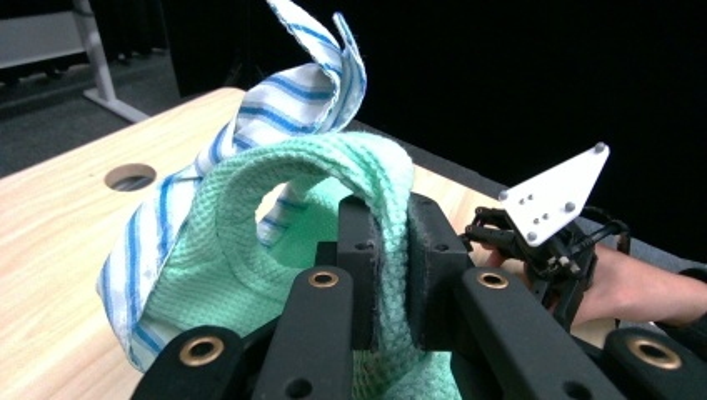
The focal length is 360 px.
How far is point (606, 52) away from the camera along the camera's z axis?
0.834 metres

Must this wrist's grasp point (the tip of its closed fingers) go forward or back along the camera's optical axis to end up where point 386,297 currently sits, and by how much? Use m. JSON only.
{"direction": "back", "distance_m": 0.027}

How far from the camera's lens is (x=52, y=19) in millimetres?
1362

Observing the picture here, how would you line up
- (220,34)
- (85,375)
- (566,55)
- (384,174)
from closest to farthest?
1. (384,174)
2. (85,375)
3. (566,55)
4. (220,34)

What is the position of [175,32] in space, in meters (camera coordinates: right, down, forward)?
(-0.686, -0.648, 1.387)

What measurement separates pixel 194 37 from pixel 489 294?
5.375ft

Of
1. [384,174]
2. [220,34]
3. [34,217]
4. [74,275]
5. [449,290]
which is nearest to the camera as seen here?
[449,290]

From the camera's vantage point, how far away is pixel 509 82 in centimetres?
93.1

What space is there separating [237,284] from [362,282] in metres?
0.073

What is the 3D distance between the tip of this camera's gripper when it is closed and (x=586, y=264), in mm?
231

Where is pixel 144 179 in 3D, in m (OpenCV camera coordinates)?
(-0.235, -0.024, 0.405)

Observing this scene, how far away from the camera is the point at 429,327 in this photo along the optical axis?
0.259 feet

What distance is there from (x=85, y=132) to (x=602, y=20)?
1.782 m

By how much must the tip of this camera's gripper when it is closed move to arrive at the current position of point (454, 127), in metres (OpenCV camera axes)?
(0.280, -0.217, 0.928)

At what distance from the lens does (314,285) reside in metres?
0.069

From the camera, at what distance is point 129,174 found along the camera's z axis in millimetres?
409

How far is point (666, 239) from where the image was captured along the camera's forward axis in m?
1.114

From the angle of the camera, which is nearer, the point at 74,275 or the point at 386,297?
the point at 386,297

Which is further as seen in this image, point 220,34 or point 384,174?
point 220,34

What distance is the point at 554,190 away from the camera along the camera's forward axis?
0.259 metres

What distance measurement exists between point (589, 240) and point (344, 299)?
251 millimetres

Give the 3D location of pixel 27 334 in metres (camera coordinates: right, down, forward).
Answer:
(-0.233, 0.096, 0.257)

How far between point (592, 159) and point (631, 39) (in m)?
0.788

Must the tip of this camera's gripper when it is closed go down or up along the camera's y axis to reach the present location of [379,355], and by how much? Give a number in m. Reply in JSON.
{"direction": "down", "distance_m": 0.030}

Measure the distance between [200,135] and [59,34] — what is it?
1.436 m

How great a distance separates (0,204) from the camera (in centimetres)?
33.7

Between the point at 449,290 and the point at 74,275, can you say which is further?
the point at 74,275
